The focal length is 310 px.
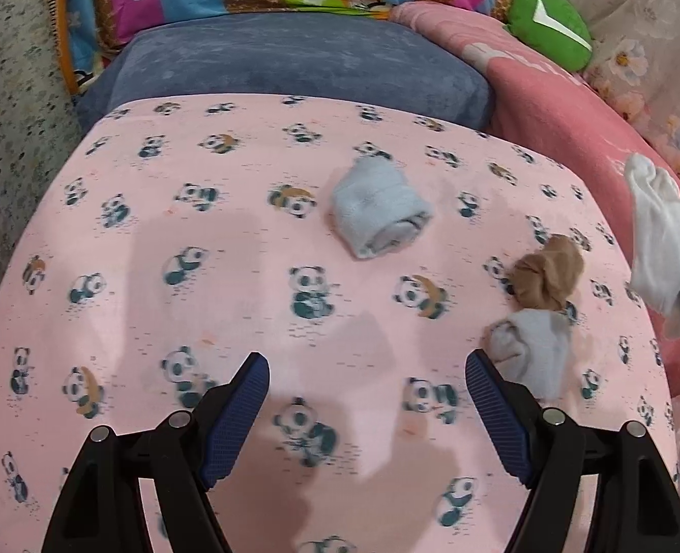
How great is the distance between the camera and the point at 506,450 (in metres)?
0.07

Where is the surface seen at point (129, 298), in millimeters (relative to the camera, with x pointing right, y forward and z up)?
(-135, 168, -14)

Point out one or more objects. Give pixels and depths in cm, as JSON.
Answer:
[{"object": "tan stocking wad", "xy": [547, 272], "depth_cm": 19.0}, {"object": "pale blue roll", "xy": [379, 216], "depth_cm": 18.5}, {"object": "grey rolled sock", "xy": [532, 346], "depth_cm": 15.6}, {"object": "pink blanket", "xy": [555, 106], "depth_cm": 40.3}]

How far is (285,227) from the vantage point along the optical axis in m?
0.21

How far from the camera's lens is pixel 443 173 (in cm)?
26.8

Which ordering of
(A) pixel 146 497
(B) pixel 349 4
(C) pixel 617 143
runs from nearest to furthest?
1. (A) pixel 146 497
2. (C) pixel 617 143
3. (B) pixel 349 4

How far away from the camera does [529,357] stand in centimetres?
15.6

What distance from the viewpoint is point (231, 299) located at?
179 mm

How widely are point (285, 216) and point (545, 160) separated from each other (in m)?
0.37

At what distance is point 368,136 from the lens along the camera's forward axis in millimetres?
280

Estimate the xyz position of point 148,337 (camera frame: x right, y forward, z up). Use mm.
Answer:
(-114, 158, -36)

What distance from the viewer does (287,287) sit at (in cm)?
18.8

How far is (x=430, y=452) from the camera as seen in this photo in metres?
0.15

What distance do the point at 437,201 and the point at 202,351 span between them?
209 millimetres

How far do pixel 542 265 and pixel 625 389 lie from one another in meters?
0.16

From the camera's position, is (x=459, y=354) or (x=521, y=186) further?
(x=521, y=186)

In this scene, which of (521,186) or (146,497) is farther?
(521,186)

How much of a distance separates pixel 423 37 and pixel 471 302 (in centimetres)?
73.9
